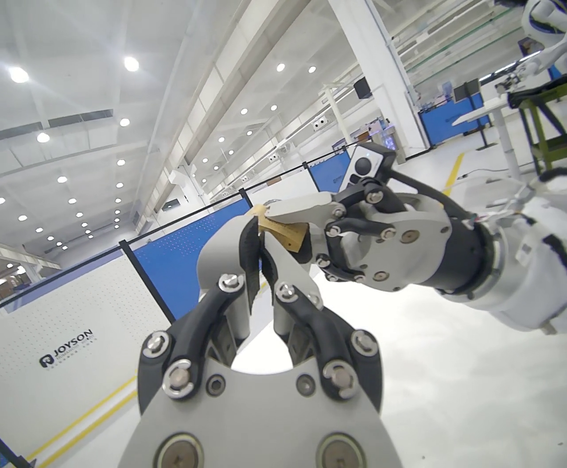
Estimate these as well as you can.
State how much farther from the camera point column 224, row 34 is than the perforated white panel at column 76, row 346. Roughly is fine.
4.5 m
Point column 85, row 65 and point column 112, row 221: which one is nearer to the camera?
point column 85, row 65
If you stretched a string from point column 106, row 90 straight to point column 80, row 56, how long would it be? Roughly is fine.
1.2 m
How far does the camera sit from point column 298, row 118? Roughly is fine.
7.9 m
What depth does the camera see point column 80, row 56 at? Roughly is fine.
4.5 m
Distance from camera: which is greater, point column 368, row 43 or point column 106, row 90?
point column 106, row 90
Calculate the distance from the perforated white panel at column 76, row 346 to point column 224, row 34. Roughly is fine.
8.2 m
